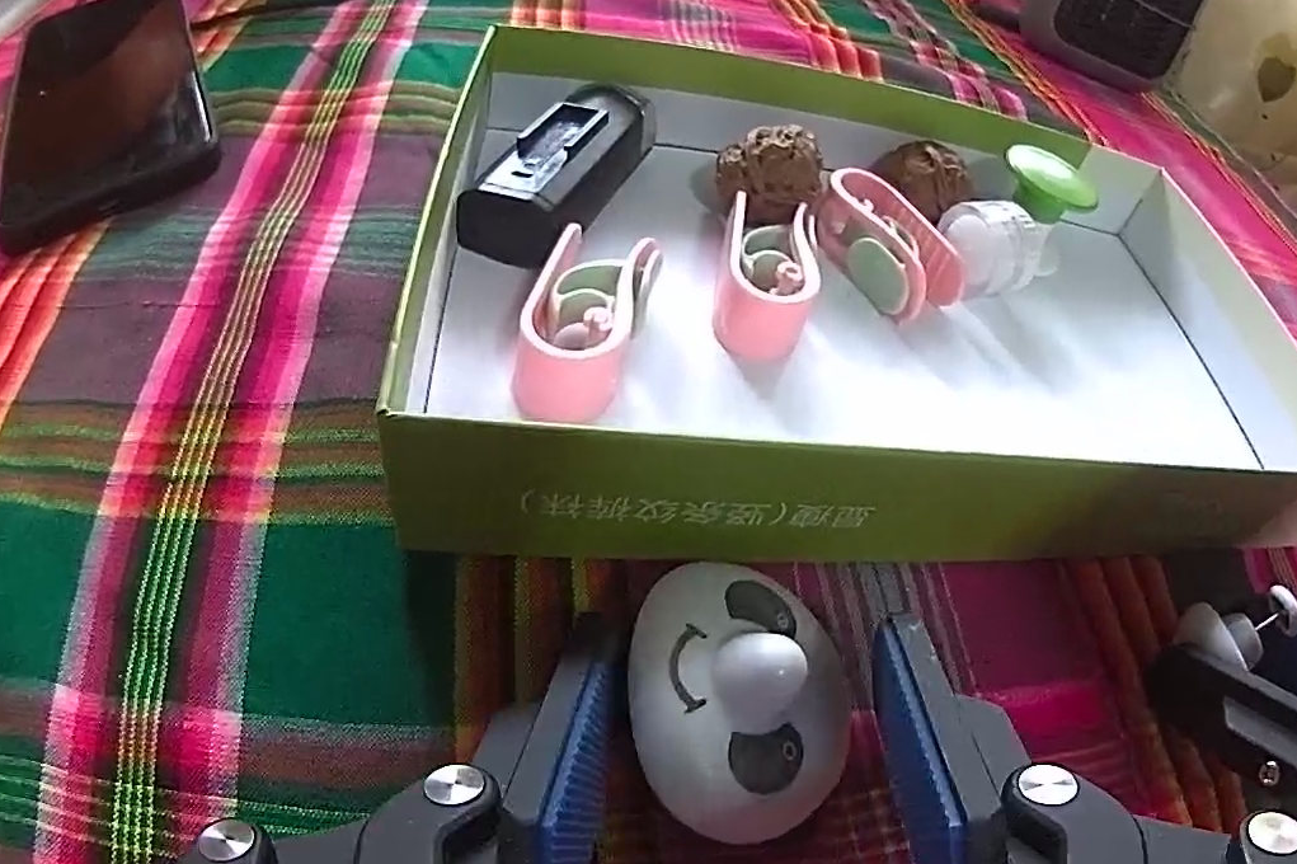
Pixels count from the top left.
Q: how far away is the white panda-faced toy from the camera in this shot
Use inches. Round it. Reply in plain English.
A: 4 inches or so.
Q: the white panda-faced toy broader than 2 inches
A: No
